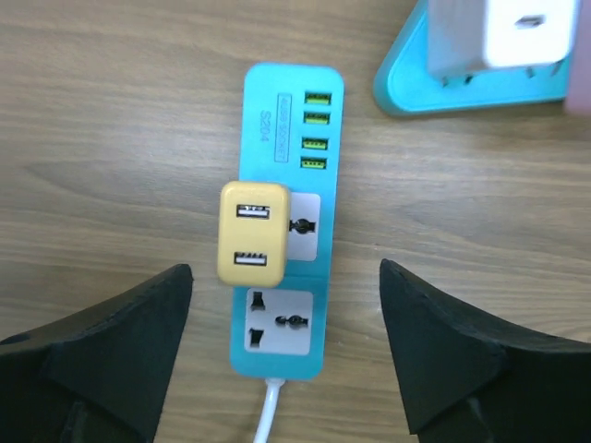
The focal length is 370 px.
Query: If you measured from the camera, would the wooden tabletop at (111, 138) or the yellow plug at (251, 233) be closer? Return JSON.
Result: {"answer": "yellow plug"}
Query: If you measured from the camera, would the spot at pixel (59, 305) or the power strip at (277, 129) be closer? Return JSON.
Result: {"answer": "power strip at (277, 129)"}
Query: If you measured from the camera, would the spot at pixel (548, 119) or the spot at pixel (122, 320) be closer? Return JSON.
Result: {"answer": "spot at pixel (122, 320)"}
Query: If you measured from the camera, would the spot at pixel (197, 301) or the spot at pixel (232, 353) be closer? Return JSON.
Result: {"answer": "spot at pixel (232, 353)"}
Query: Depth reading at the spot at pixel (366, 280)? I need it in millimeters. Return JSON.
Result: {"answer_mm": 217}
